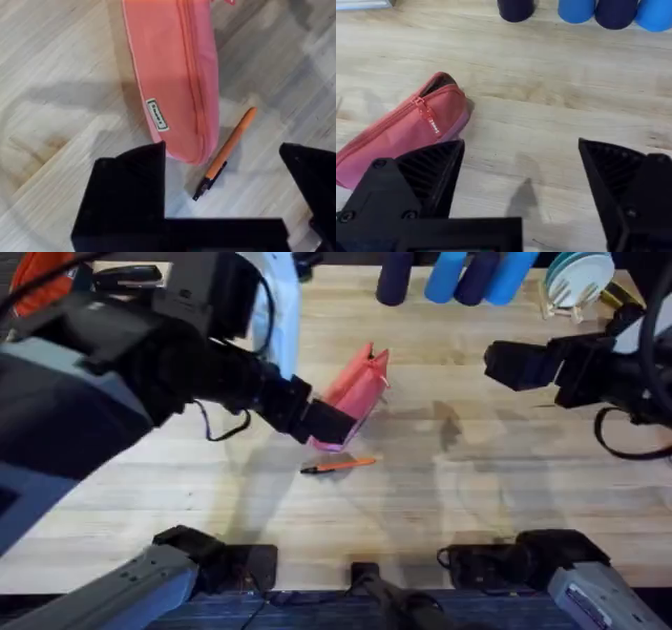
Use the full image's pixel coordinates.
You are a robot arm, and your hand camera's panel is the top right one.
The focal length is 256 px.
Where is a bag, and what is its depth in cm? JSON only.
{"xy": [396, 136], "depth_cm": 36.9}
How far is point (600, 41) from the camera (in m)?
0.485
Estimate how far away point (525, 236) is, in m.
0.377
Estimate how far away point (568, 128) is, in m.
0.429
